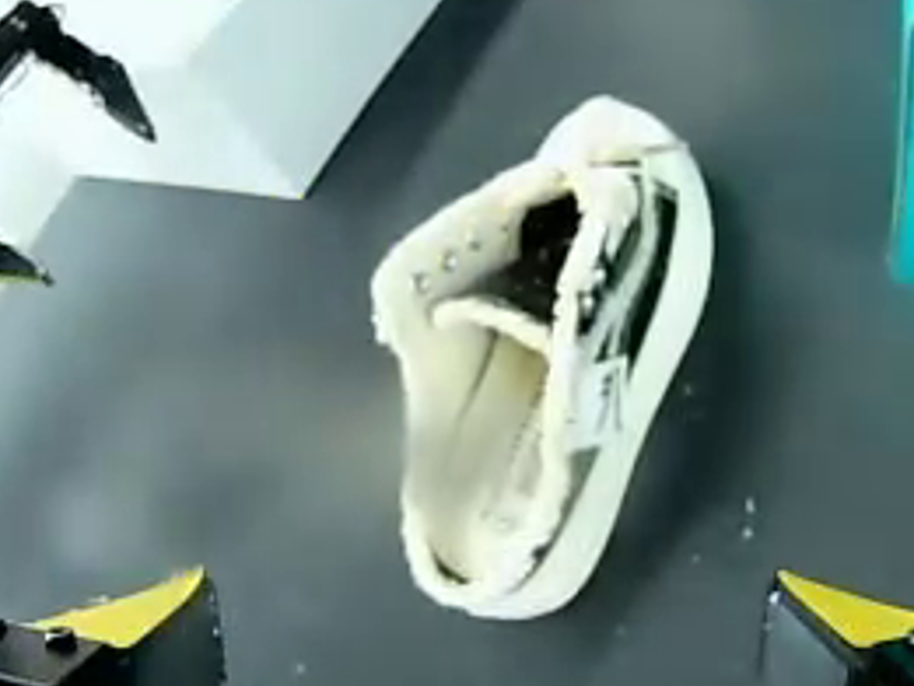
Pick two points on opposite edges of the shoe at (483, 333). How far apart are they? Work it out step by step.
Real span ≈ 13.3 cm
Endpoints: (372, 288), (657, 405)
Span in pixels = √((657 − 372)² + (405 − 288)²) = 308 px
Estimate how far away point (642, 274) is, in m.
0.313
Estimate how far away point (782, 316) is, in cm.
33.4
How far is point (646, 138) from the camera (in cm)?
34.9
